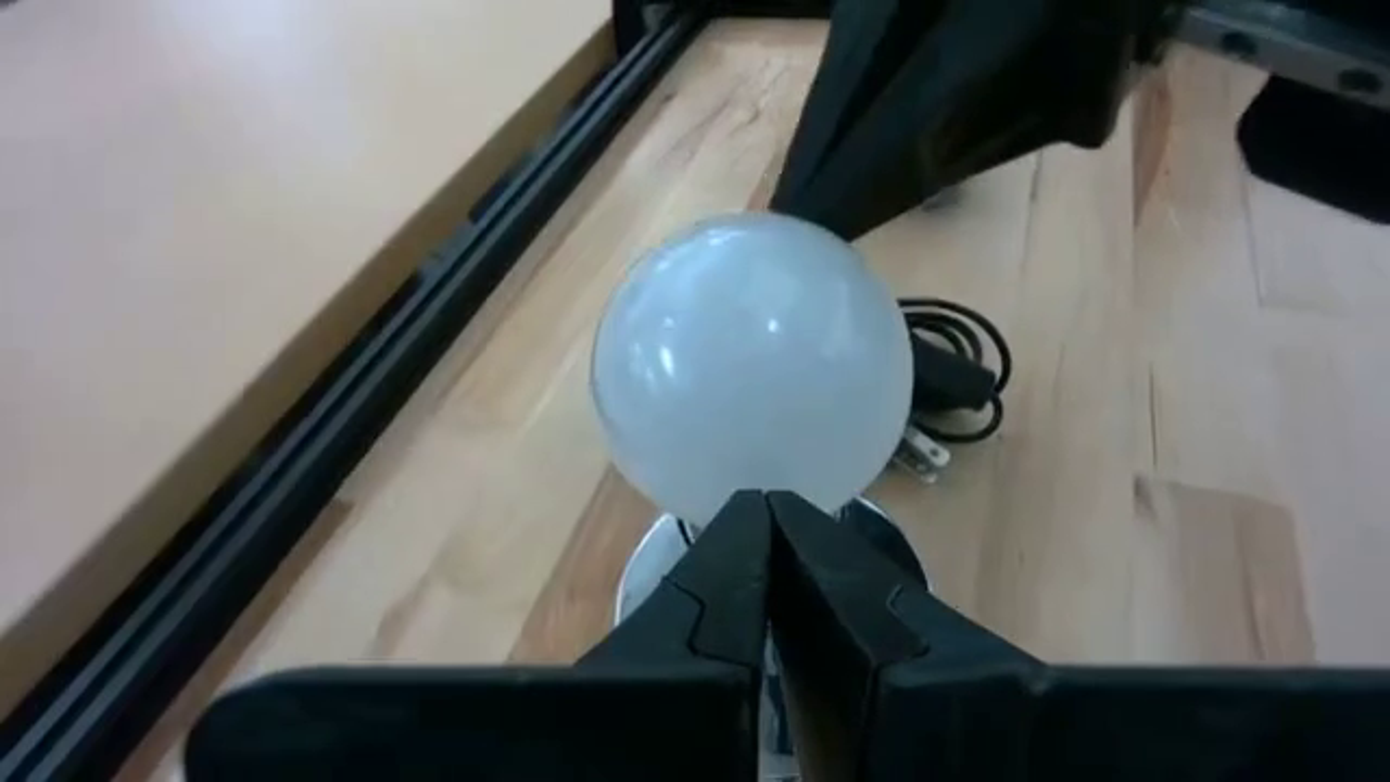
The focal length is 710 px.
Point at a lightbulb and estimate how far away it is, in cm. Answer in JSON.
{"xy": [750, 381], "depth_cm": 11.1}
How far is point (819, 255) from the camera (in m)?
0.122
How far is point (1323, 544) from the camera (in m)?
0.217
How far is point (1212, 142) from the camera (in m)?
0.352
